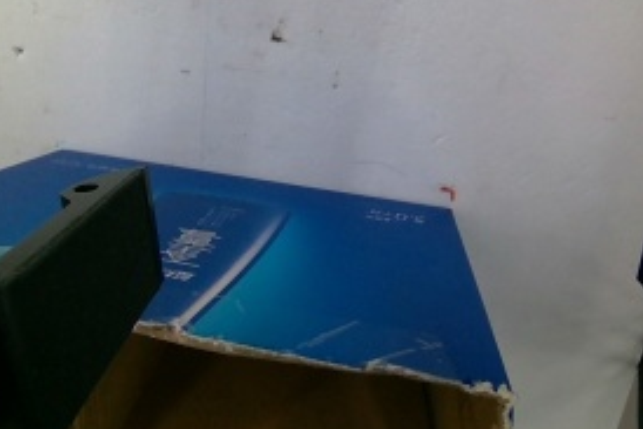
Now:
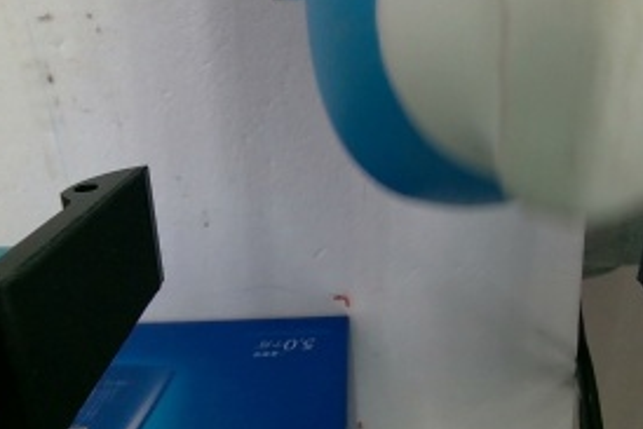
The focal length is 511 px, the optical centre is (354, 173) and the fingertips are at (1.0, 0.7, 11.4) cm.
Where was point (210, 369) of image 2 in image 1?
[326, 219]
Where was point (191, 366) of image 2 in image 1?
[306, 214]
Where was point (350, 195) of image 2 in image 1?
[484, 85]
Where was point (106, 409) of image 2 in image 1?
[229, 225]
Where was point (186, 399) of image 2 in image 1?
[302, 241]
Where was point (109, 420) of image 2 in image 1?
[236, 234]
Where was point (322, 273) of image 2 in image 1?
[436, 160]
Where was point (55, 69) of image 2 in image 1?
out of view
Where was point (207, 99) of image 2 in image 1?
out of view
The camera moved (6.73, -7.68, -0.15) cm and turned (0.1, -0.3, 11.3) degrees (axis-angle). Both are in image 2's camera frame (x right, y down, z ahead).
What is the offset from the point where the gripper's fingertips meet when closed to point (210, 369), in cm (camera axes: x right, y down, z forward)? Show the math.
In image 1: (326, 219)
Lens distortion: small
Without the rotation = (326, 219) rotated by (-0.1, 0.3, -11.3) degrees = (338, 224)
Parallax in y = 224 − 369 = -145 px
Pixels from centre = 224 − 173 = 51 px
Depth = (focal length × move down − pixels from centre × move ahead) / parallax = (511 × (-7.68) − 51 × (-0.15)) / (-145) = (-3924.48 − (-7.65)) / (-145) = -3916.83 / (-145) = 27.0 cm
Right of the camera = (x − centre x) × depth / focal length = (210 − 354) × 27.0 / 511 = -7.6 cm
Down from the camera = (y − centre y) × depth / focal length = (369 − 173) × 27.0 / 511 = 10.4 cm
Offset = (right, down, depth) − fingertips = (-7.6, 10.4, 27.0) − (1.0, 0.7, 11.4) = (-8.6, 9.7, 15.6) cm
Would the fingertips close on that exact spot? no
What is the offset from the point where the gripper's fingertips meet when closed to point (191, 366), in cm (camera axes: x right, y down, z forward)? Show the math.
In image 1: (306, 214)
Lens distortion: small
Without the rotation = (306, 214) rotated by (-0.1, 0.3, -11.3) degrees = (318, 223)
Parallax in y = 223 − 366 = -143 px
Pixels from centre = 223 − 173 = 50 px
Depth = (focal length × move down − pixels from centre × move ahead) / parallax = (511 × (-7.68) − 50 × (-0.15)) / (-143) = (-3924.48 − (-7.5)) / (-143) = -3916.98 / (-143) = 27.4 cm
Right of the camera = (x − centre x) × depth / focal length = (191 − 354) × 27.4 / 511 = -8.7 cm
Down from the camera = (y − centre y) × depth / focal length = (366 − 173) × 27.4 / 511 = 10.3 cm
Offset = (right, down, depth) − fingertips = (-8.7, 10.3, 27.4) − (1.0, 0.7, 11.4) = (-9.7, 9.6, 16.0) cm
Would the fingertips close on that exact spot? no
